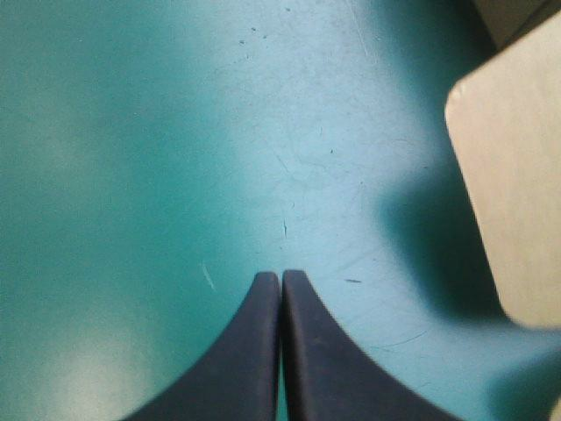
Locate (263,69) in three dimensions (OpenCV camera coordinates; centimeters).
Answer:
(-1.0, -8.4, 30.5)

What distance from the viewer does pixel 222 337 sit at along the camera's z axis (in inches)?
3.29

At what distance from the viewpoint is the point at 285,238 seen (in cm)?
26.9

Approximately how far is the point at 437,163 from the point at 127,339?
219 mm

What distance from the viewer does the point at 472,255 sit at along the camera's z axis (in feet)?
0.86

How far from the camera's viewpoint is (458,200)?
27.3 centimetres

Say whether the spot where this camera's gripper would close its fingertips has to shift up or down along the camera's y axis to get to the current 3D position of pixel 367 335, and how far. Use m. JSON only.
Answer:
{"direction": "down", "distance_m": 0.053}

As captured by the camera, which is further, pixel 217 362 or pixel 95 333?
pixel 95 333

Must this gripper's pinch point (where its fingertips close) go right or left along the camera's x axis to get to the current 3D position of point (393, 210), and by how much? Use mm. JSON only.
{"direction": "right", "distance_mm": 71}

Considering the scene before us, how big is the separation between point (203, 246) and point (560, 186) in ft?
0.61

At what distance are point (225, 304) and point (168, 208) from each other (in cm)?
7.1

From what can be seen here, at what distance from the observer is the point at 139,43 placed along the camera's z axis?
31.3cm

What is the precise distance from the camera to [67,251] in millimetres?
269

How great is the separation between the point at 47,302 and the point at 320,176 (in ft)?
0.60

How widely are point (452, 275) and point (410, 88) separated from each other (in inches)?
5.02

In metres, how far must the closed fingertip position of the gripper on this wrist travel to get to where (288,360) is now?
0.03

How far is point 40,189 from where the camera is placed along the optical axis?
281 millimetres

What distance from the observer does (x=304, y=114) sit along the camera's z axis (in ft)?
0.96

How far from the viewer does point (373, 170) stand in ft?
0.92

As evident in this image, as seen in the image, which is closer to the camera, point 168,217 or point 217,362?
point 217,362

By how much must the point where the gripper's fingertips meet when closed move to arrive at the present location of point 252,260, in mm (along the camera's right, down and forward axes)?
(-16, 12, 145)

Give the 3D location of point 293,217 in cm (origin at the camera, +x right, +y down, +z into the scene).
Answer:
(1.0, 1.8, 27.2)

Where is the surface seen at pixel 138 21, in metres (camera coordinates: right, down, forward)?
(-0.101, -0.122, 0.318)

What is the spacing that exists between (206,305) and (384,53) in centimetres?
20.8
